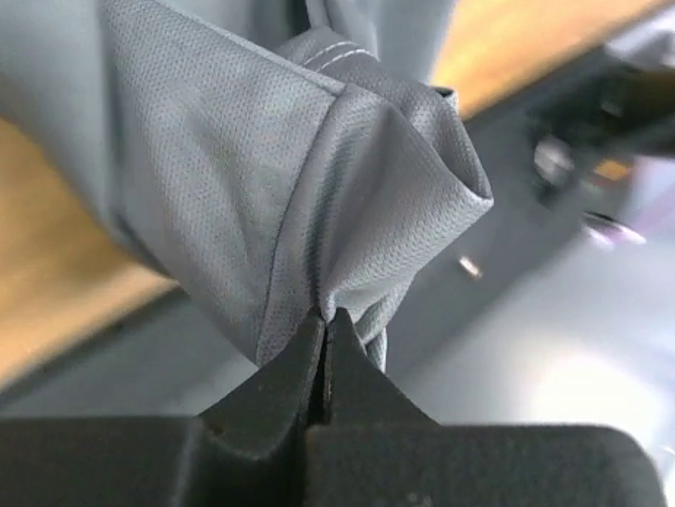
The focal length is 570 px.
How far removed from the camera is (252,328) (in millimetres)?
159

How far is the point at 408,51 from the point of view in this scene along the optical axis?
0.905 feet

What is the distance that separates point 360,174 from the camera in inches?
6.40

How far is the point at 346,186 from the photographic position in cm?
16.3

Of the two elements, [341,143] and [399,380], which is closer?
[341,143]

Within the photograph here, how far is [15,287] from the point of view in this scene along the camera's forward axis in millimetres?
193

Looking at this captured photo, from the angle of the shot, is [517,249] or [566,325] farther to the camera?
[566,325]

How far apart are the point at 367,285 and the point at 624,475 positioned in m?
0.111

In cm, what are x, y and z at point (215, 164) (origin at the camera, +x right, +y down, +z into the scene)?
(-3.7, -2.7, 17.3)

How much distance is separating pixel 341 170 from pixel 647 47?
1.288ft

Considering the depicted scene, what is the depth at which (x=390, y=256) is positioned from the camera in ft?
0.455

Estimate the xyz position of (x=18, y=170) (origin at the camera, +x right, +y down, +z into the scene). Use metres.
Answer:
(-0.103, -0.027, 0.186)

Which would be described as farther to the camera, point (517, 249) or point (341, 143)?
point (517, 249)

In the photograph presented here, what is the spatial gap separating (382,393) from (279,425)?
2.0 cm

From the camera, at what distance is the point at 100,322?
0.214 metres

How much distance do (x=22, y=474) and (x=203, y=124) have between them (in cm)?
15.3

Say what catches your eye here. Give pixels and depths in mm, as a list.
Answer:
- grey cloth [291,173]: 169 mm

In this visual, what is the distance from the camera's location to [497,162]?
1.145 feet
